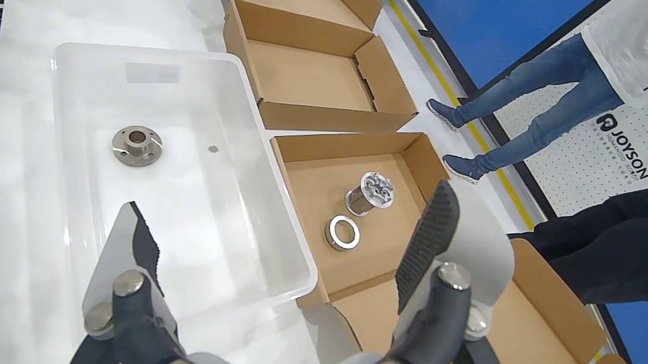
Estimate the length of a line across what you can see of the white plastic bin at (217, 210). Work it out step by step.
Actual size: about 29.7 cm
Edge pixels: (172, 50), (196, 315)
Apparent size = sqrt((196 - 172)^2 + (315 - 50)^2) = 266 px
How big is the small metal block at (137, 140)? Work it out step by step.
Actual size: about 4.8 cm
Edge pixels: (137, 126), (137, 166)
Apparent size = 166 - 126 = 40 px
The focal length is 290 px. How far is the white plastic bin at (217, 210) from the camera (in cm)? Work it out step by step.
Distance from the camera = focal length * actual size / apparent size = 290 * 29.7 / 266 = 32.4 cm
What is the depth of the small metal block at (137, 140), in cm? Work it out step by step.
Distance from the camera = focal length * actual size / apparent size = 290 * 4.8 / 40 = 34.8 cm
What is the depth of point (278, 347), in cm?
31.7
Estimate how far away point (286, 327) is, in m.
0.33
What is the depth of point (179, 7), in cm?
48.4
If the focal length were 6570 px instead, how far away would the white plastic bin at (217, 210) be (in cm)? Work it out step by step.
Distance from the camera = focal length * actual size / apparent size = 6570 * 29.7 / 266 = 733.6 cm
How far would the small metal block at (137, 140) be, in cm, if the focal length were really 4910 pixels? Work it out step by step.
Distance from the camera = focal length * actual size / apparent size = 4910 * 4.8 / 40 = 589.2 cm
